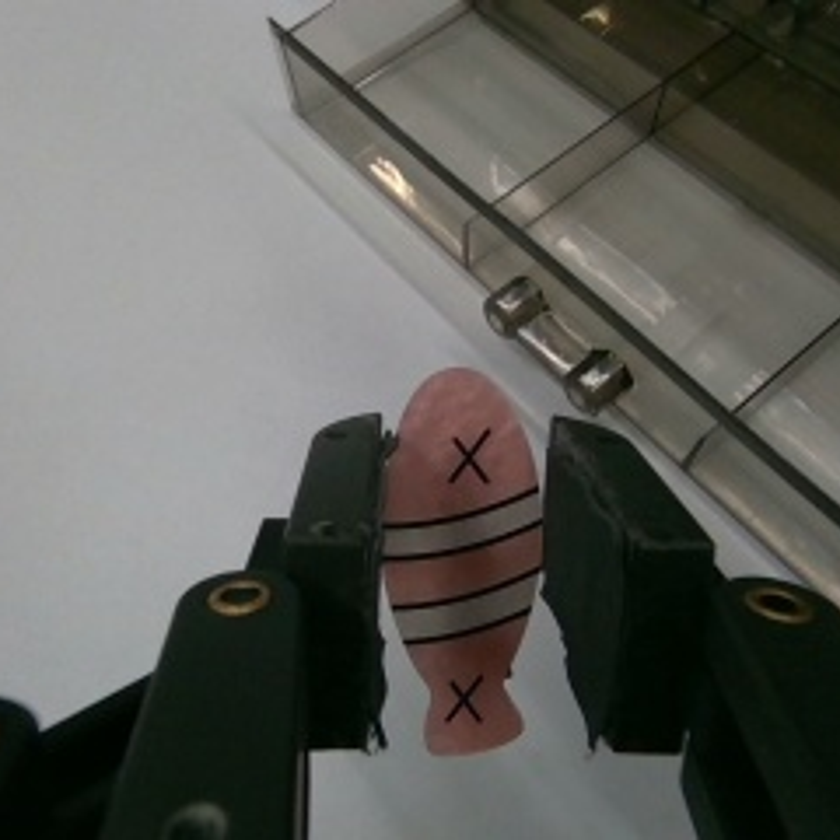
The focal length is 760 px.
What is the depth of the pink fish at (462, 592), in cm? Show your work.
Real size ≈ 5.0 cm
Edge pixels: (462, 369), (462, 754)
Size in the image = 754 − 369 = 385 px
Distance from the camera = focal length × real size / size in the image = 760 × 5.0 / 385 = 9.9 cm
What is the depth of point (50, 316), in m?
0.197
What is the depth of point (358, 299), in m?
0.191
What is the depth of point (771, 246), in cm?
18.9
